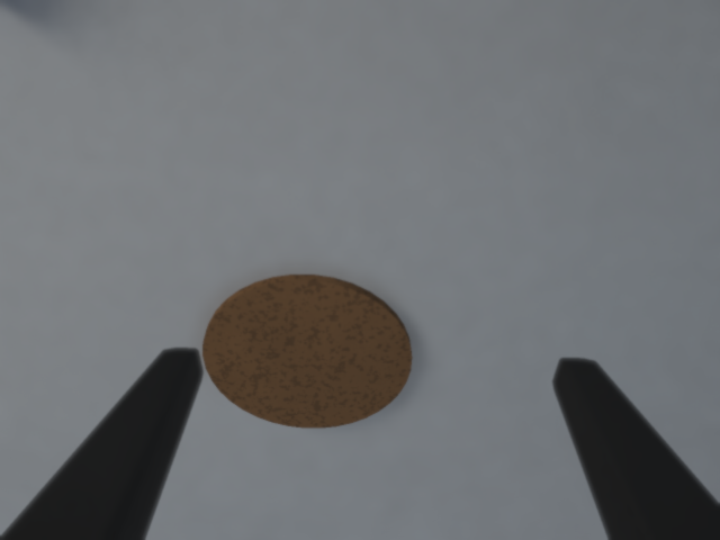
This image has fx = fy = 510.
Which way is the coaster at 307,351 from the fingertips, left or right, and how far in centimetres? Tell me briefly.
It comes to 2.8 cm to the left.

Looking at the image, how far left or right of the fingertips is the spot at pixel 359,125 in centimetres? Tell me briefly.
0.6 cm to the left.

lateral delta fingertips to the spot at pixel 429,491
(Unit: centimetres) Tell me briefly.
Approximately 3.3 cm to the right.

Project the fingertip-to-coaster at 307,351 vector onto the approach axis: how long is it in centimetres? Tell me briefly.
Close to 9.1 cm.

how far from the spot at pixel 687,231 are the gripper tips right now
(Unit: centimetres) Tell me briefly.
About 15.2 cm.

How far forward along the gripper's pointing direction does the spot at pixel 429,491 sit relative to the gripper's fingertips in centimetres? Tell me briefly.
Around 10.0 cm to go.

